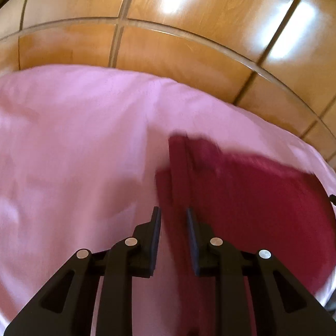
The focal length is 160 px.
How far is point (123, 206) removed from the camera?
0.505 feet

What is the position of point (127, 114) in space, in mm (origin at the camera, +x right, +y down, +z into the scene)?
(-64, -84, 235)

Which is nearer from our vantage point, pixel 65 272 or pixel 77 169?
pixel 65 272

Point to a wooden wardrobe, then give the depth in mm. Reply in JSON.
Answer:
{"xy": [174, 47], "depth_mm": 331}

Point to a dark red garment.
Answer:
(252, 196)

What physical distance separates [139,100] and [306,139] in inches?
28.77

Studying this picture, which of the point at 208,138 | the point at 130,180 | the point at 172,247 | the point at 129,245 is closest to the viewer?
the point at 129,245

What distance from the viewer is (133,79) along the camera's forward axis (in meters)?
0.299

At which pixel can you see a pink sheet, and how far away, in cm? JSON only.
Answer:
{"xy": [57, 155], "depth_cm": 16.2}

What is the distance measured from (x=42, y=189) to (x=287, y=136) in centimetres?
63.1

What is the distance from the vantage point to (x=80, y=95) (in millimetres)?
236

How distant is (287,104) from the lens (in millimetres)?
416

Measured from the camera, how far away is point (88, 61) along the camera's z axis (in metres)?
0.346

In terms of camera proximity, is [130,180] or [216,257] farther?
[130,180]

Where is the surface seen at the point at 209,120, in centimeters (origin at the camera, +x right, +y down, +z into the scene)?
(7.9, -9.1, 28.7)

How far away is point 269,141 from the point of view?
13.14 inches

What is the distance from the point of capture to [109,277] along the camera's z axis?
0.170ft

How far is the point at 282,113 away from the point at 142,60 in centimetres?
50.5

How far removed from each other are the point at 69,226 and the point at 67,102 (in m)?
0.210

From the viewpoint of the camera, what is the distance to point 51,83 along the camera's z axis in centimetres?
23.4
